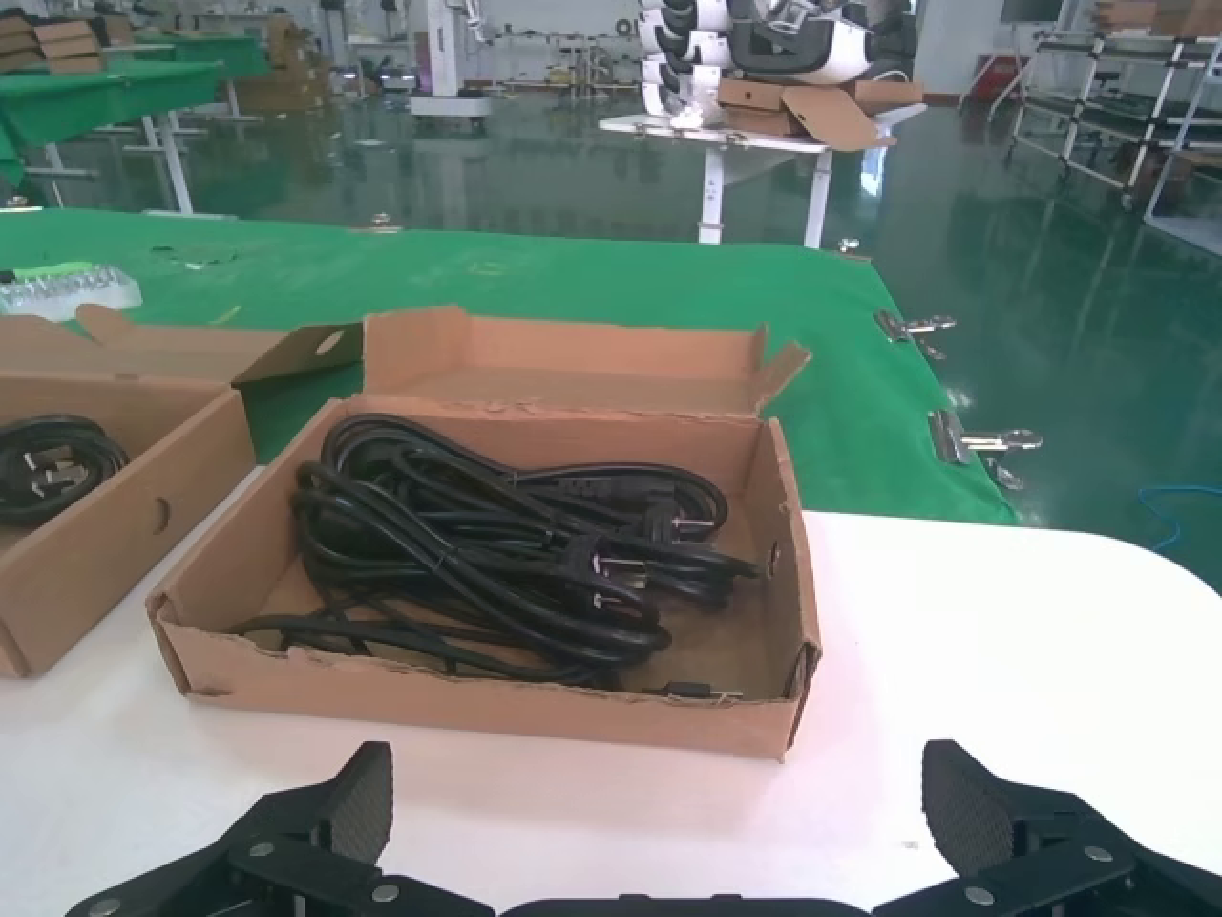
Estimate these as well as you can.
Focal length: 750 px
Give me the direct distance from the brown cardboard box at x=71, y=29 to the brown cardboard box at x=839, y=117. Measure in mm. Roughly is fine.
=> 2723 mm
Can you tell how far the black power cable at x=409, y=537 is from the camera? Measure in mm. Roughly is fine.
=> 331 mm
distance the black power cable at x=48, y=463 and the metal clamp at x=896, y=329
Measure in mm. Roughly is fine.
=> 618 mm
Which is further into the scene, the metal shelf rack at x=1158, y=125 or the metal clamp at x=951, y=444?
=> The metal shelf rack
